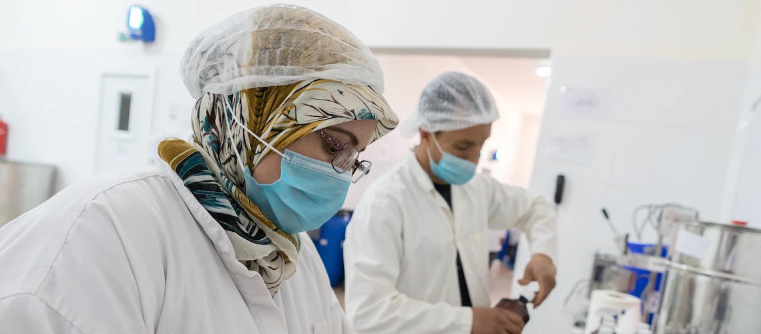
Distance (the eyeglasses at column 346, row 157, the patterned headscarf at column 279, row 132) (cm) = 10.6
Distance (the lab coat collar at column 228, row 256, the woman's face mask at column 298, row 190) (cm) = 12.4
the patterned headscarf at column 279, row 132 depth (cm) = 64.2
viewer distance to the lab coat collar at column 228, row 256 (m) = 0.599
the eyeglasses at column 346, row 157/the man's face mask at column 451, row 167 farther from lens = man's face mask
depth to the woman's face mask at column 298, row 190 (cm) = 67.9
